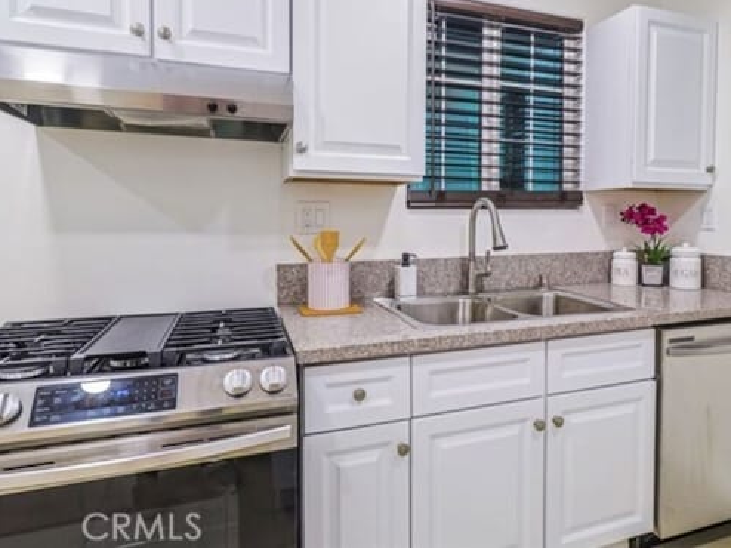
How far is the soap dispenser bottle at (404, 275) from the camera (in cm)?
194.4
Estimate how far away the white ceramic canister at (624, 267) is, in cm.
231.1
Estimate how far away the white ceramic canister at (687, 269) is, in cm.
220.1
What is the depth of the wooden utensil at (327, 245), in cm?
176.8
